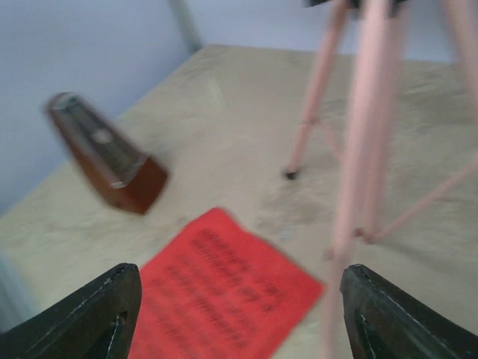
- In a left-to-right mirrored copy of this picture, which half holds the brown metronome: right or left?
- Right
- Which gripper side, left or right, should face the brown metronome for a sideways push, as the camera sees it?
- Left
